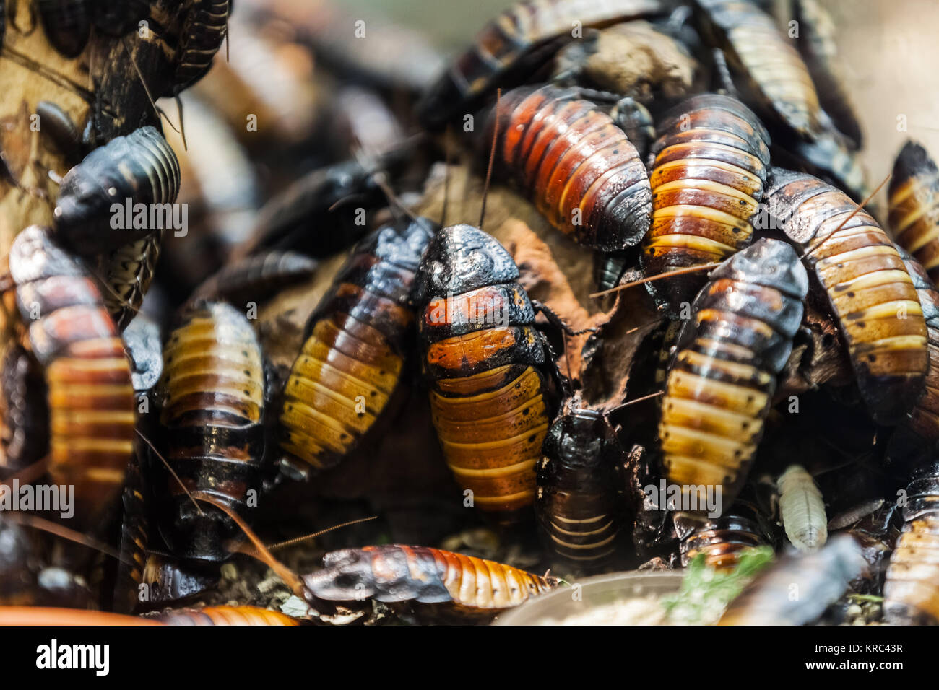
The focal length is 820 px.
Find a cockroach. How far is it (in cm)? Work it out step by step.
Position in the image: (77, 369)
Edges: (40, 228), (108, 504)
Size in pixels = √((108 − 40)² + (504 − 228)²) = 284 px
Physical size ≈ 4.9 cm
Depth = focal length × physical size / size in pixels = 820 × 4.9 / 284 = 14.1 cm
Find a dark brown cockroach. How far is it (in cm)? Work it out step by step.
Position in the image: (484, 368)
Edges: (461, 224), (509, 520)
Size in pixels = √((509 − 461)² + (520 − 224)²) = 300 px
Physical size ≈ 6.5 cm
Depth = focal length × physical size / size in pixels = 820 × 6.5 / 300 = 17.8 cm
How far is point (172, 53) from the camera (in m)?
0.175
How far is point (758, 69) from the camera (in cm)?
19.1
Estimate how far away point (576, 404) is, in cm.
17.4
